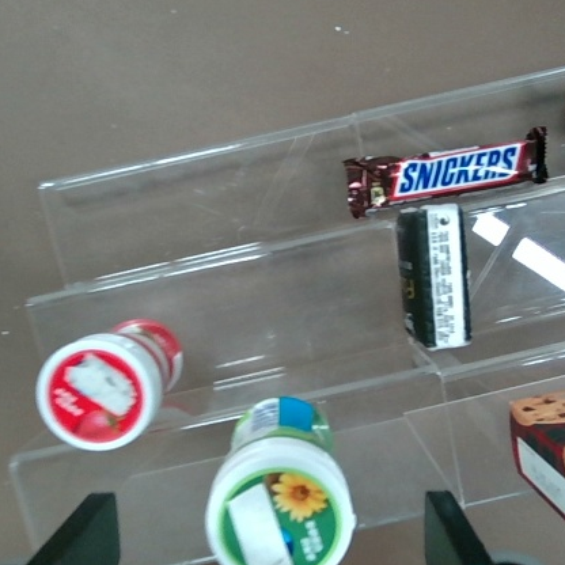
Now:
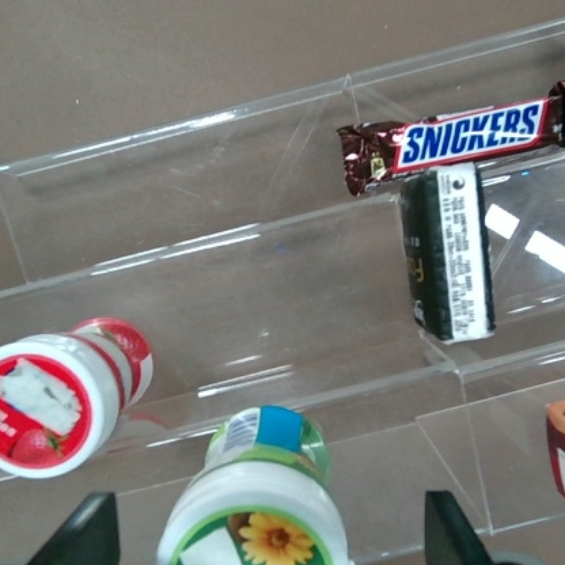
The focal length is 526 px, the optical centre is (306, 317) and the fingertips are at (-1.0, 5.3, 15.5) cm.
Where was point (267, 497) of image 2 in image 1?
[293, 462]
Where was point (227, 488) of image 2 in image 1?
[262, 455]
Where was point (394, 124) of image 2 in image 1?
[393, 158]
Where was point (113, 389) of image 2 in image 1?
[158, 379]
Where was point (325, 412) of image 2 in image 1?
[329, 403]
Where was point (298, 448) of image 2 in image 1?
[310, 430]
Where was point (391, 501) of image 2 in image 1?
[382, 479]
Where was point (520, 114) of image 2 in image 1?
[501, 154]
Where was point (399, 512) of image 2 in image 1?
[389, 487]
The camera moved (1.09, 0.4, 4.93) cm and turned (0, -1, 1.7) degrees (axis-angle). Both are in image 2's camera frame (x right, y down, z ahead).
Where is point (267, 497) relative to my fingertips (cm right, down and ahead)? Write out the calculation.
In image 1: (293, 462)
Lens distortion: small
Corrected for the turn = (293, 462) rotated by (0, 1, -1.7) degrees = (306, 462)
Disparity in x = 306 - 267 = 39 px
Pixels from centre = 306 - 306 = 0 px
Depth = (focal length · move right - pixels from centre · move ahead) / disparity = (526 · 1.09 - 0 · 4.93) / 39 = (573.34 - 0) / 39 = 573.34 / 39 = 14.7 cm
Right of the camera = (x - centre x) · depth / focal length = (267 - 306) · 14.7 / 526 = -1.1 cm
Down from the camera = (y - centre y) · depth / focal length = (497 - 317) · 14.7 / 526 = 5.0 cm
From the fingertips = (right, down, depth) - fingertips = (-1.1, 5.0, 14.7) - (-1.0, 5.3, 15.5) = (-0.1, -0.3, -0.8) cm
Would the fingertips close on that exact spot? yes
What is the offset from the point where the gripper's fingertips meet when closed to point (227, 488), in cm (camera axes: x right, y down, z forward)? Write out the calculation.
In image 1: (262, 455)
Lens distortion: small
Corrected for the turn = (262, 455) rotated by (0, 1, -1.7) degrees = (275, 456)
Disparity in x = 275 - 227 = 48 px
Pixels from centre = 275 - 306 = -31 px
Depth = (focal length · move right - pixels from centre · move ahead) / disparity = (526 · 1.09 - (-31) · 4.93) / 48 = (573.34 - (-152.83)) / 48 = 726.17 / 48 = 15.1 cm
Right of the camera = (x - centre x) · depth / focal length = (227 - 306) · 15.1 / 526 = -2.3 cm
Down from the camera = (y - centre y) · depth / focal length = (488 - 317) · 15.1 / 526 = 4.9 cm
From the fingertips = (right, down, depth) - fingertips = (-2.3, 4.9, 15.1) - (-1.0, 5.3, 15.5) = (-1.3, -0.4, -0.4) cm
Would the fingertips close on that exact spot? yes
